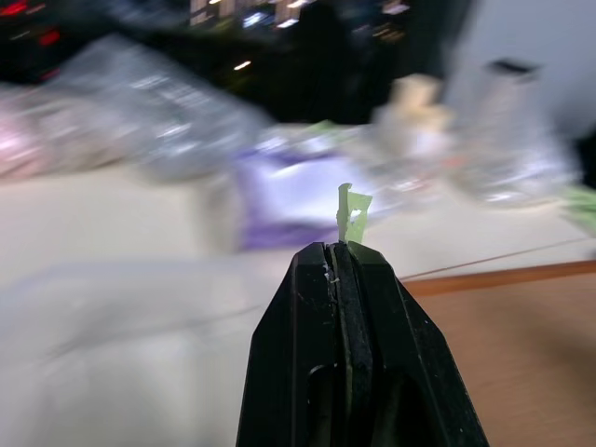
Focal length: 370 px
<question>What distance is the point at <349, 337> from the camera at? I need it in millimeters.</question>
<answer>63 mm.</answer>
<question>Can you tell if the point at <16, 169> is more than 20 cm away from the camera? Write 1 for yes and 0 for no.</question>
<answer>1</answer>
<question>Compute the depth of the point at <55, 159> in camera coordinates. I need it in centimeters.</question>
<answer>36.9 cm or so.</answer>
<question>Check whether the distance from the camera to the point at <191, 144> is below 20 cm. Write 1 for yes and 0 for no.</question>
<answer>0</answer>
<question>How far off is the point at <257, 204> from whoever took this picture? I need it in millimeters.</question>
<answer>About 311 mm.</answer>
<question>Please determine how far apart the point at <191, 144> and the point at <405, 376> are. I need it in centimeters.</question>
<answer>It comes to 39.7 cm.</answer>
